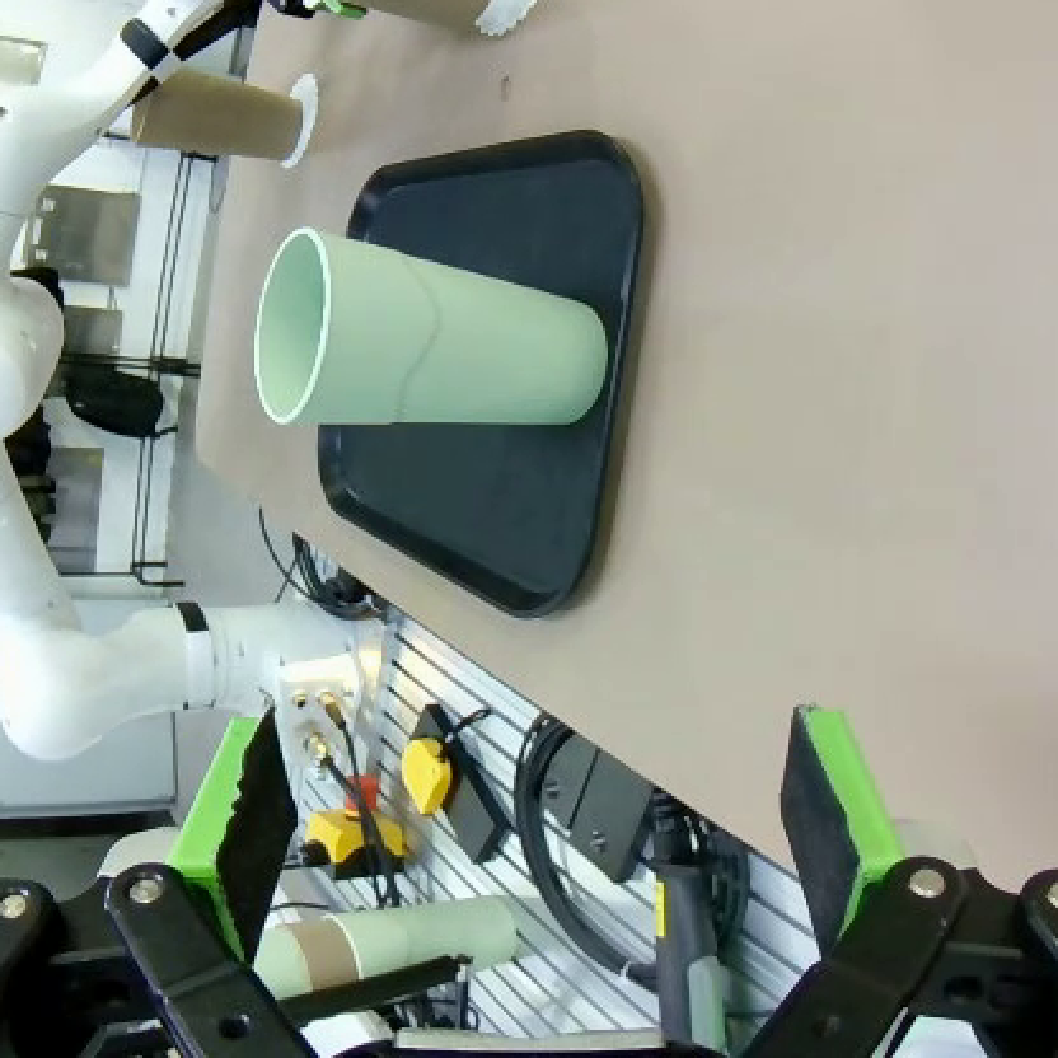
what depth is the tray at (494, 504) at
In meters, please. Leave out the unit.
0.545
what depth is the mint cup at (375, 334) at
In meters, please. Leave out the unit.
0.377
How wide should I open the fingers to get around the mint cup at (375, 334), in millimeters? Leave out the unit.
72
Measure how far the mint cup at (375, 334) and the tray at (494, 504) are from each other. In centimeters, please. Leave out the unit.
19.0
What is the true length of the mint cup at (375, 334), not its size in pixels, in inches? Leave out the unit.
6.7
